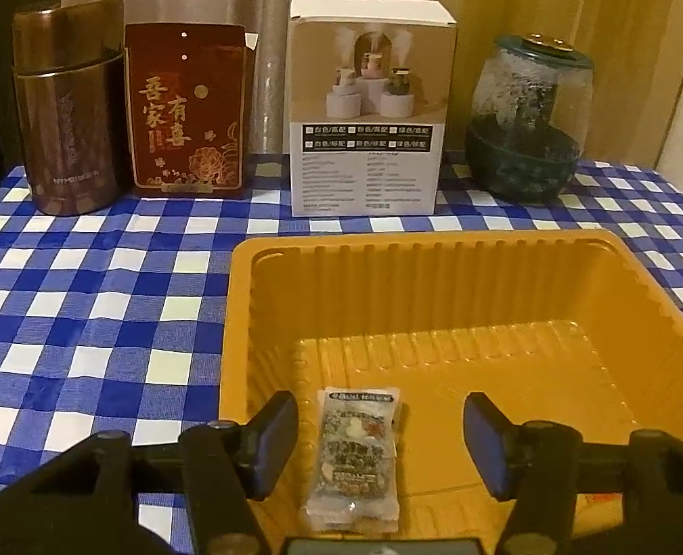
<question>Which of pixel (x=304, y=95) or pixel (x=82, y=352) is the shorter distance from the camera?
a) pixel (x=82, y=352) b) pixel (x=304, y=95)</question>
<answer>a</answer>
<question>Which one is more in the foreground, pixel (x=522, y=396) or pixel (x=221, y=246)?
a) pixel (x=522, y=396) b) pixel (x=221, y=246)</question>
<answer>a</answer>
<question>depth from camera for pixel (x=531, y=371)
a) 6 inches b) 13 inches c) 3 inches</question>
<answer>b</answer>
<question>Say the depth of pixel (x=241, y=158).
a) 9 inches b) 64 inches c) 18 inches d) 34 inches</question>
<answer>c</answer>
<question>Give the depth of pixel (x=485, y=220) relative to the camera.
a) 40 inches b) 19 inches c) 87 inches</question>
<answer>b</answer>
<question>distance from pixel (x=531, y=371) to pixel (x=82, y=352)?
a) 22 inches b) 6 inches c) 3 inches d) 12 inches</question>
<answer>d</answer>
